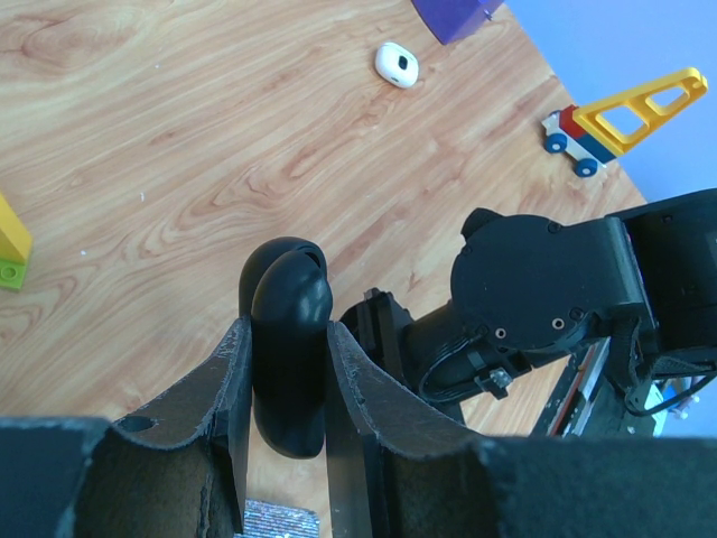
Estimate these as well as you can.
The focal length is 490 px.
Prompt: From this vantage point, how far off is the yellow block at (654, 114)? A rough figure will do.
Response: 59 centimetres

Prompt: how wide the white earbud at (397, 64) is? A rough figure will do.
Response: 5 centimetres

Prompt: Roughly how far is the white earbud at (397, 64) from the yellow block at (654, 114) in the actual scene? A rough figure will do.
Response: 33 centimetres

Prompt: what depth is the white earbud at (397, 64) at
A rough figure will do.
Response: 54 centimetres

